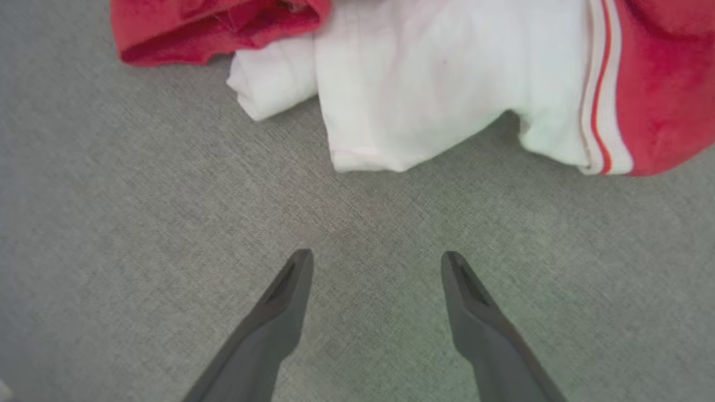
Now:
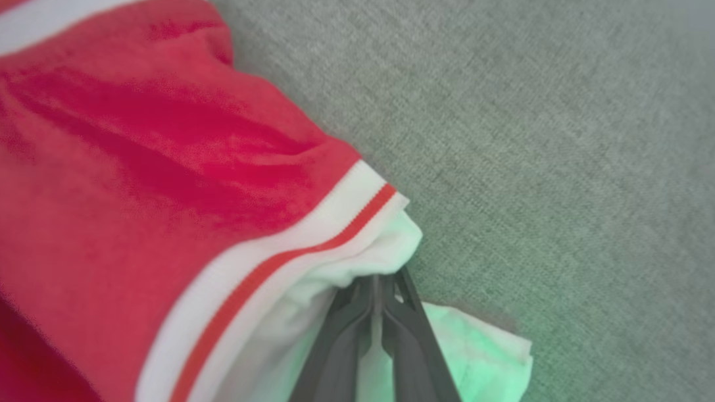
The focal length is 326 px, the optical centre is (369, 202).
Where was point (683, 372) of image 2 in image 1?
out of view
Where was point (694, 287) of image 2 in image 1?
out of view
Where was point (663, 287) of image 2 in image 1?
out of view
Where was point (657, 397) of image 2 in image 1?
out of view
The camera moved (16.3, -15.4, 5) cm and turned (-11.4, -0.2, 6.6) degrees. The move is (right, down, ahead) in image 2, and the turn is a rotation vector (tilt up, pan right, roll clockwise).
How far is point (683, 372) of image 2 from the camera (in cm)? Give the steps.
In image 1: out of view, so can't triangulate
Estimated depth ≈ 11.1 cm
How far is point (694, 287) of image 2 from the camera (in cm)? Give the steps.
In image 1: out of view, so can't triangulate
Estimated depth ≈ 11.2 cm
